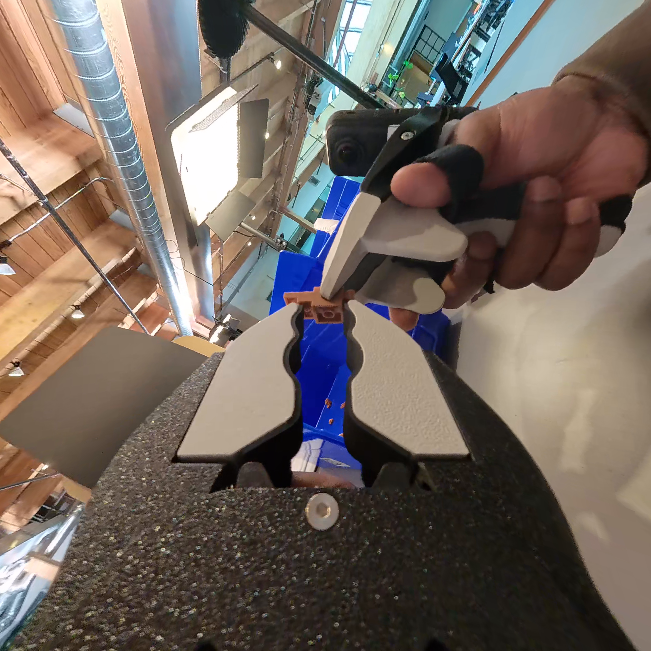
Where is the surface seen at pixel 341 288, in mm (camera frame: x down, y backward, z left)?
(-20, -145, -8)

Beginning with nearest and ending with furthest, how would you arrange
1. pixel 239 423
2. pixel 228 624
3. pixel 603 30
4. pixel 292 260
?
pixel 228 624
pixel 239 423
pixel 292 260
pixel 603 30

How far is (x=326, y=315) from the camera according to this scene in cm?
14.5

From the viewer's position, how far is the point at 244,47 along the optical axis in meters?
3.70

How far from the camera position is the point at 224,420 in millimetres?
71

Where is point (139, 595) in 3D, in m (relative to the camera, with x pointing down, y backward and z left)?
(0.040, -0.040, 0.027)

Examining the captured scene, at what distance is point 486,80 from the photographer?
1248 millimetres

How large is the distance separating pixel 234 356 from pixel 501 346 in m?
0.24

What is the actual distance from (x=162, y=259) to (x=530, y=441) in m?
3.90

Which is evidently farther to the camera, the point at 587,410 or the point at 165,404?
the point at 587,410

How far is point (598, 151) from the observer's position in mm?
135

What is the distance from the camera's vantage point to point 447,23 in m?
4.59

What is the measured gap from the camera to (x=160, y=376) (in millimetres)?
585

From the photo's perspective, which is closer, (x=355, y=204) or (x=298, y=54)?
(x=355, y=204)

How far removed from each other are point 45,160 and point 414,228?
10.385ft

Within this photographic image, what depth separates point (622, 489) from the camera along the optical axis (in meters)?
0.13

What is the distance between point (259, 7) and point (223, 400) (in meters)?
5.56
